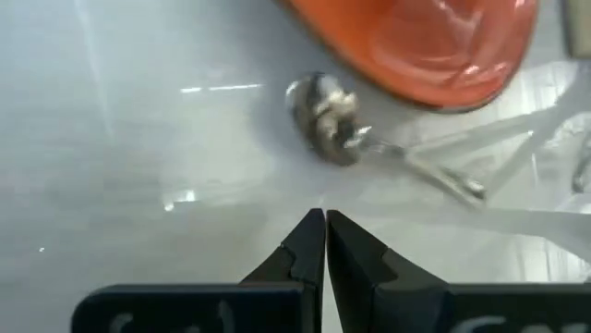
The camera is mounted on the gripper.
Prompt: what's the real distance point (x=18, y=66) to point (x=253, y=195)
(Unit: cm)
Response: 9.1 cm

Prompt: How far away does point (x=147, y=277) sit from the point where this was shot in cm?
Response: 11.1 cm

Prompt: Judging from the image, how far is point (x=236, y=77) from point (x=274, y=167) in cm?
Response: 4.4 cm

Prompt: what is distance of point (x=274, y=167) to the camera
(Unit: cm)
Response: 14.1 cm

